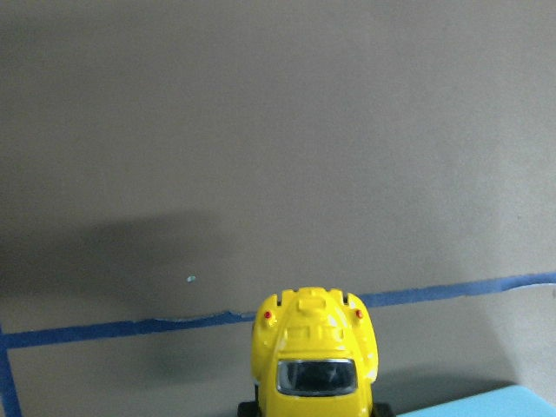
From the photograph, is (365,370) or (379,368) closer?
(365,370)

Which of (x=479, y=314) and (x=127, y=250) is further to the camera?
(x=479, y=314)

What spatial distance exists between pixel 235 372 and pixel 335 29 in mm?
212

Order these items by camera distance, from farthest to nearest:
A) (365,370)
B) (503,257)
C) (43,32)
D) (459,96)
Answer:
(503,257) → (459,96) → (43,32) → (365,370)

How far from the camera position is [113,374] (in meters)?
0.244

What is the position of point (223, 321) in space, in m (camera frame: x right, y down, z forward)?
(-0.034, 0.070, 0.245)

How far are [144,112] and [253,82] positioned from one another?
62 mm

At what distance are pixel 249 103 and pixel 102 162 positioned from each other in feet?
0.291

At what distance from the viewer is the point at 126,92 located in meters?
0.219

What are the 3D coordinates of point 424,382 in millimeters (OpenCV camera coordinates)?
(96, 116, 266)

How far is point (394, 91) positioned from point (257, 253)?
0.124 metres

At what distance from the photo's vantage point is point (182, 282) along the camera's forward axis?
23.9 cm

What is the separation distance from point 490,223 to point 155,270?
207mm

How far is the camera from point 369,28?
0.225 m

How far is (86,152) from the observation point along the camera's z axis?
222mm

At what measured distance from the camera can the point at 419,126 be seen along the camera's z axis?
0.237m

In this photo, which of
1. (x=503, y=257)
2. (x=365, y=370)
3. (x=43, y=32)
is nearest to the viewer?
(x=365, y=370)

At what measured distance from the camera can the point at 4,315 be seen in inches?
9.15

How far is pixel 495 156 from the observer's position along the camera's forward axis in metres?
0.245

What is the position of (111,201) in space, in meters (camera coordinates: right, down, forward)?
(-0.095, -0.003, 0.228)

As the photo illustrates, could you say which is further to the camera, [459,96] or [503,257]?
[503,257]

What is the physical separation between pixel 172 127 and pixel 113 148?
0.035 meters

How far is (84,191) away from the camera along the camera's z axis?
0.740ft
